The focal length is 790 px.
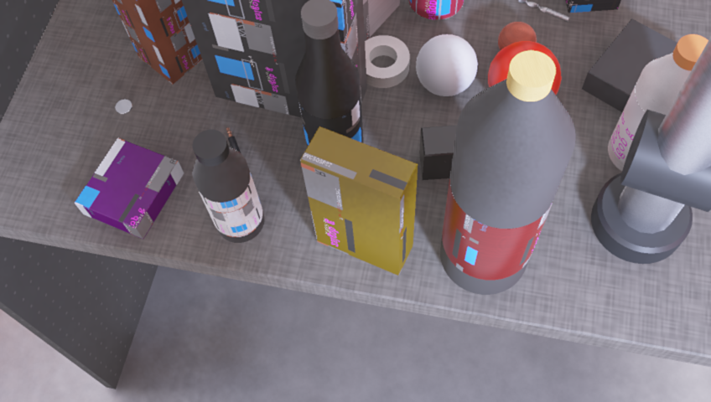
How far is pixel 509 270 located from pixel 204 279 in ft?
3.370

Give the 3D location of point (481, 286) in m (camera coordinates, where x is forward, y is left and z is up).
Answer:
(0.758, -0.122, -0.083)

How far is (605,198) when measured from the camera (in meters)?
0.779

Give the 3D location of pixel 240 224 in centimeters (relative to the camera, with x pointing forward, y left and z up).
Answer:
(77.6, 11.4, -2.4)

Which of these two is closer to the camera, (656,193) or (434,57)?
(656,193)

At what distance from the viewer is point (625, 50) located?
0.861m

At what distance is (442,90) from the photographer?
0.847 metres

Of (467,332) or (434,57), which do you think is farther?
(467,332)

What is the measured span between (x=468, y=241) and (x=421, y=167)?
170 millimetres

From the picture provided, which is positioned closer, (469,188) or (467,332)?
(469,188)

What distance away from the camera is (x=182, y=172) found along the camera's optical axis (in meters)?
0.848

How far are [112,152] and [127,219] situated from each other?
0.084 m

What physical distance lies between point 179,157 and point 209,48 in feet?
0.421

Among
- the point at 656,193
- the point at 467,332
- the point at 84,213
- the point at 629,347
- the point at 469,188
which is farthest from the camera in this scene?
the point at 467,332

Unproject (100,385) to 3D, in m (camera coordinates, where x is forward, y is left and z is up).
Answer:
(1.546, 0.502, -0.363)

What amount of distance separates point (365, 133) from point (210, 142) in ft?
0.747

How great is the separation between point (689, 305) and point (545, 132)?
1.063 feet

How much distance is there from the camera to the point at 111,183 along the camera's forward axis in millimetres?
818

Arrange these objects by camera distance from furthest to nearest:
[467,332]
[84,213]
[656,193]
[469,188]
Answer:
[467,332], [84,213], [656,193], [469,188]

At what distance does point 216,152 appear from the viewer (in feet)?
2.234

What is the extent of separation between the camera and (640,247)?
0.755 meters

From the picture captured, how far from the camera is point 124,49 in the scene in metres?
0.932

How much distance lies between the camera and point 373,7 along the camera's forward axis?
2.913 feet
